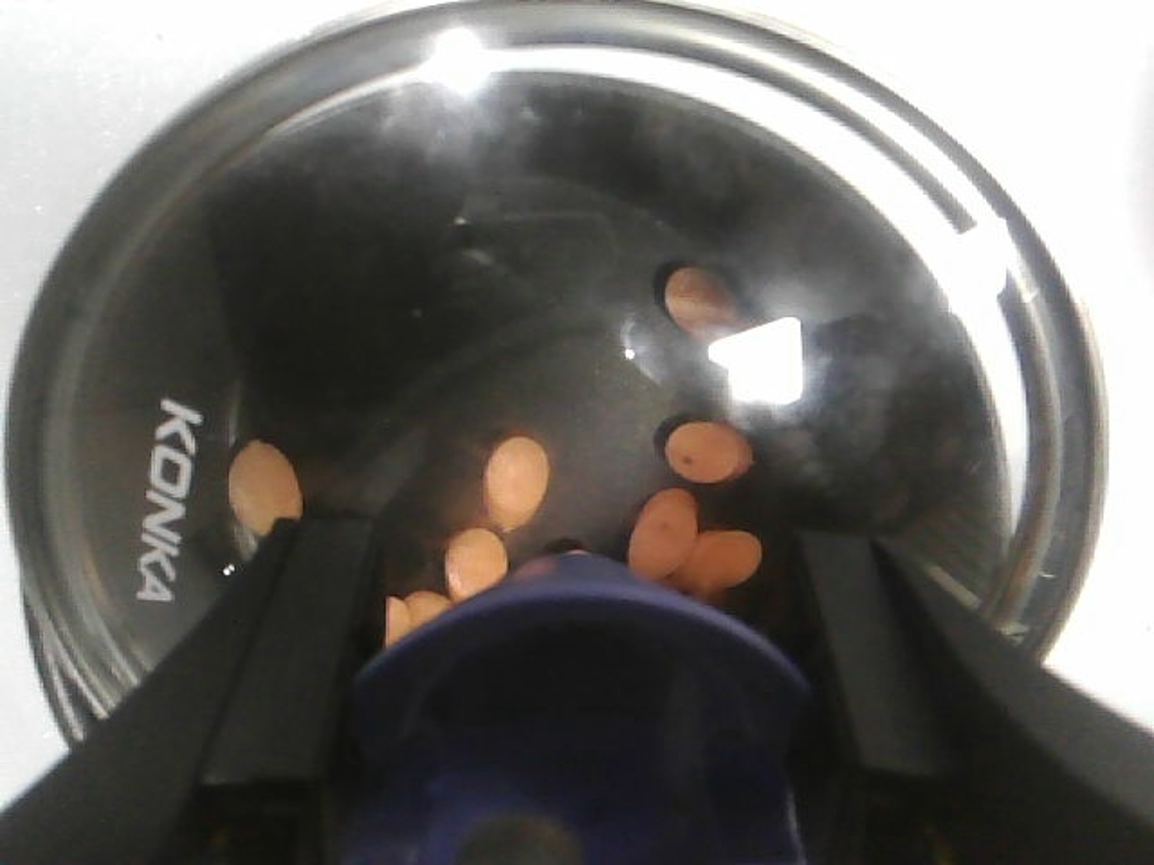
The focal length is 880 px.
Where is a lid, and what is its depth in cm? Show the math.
Location: (583, 226)
Edge pixels: (13, 391), (1068, 298)
Apparent size = √((1068 − 13)² + (391 − 298)²) = 1059 px
Real size ≈ 23.9 cm
Distance = focal length × real size / apparent size = 880 × 23.9 / 1059 = 19.9 cm
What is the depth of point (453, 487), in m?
0.23
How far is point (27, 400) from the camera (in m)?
0.20
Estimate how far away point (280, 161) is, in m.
0.20
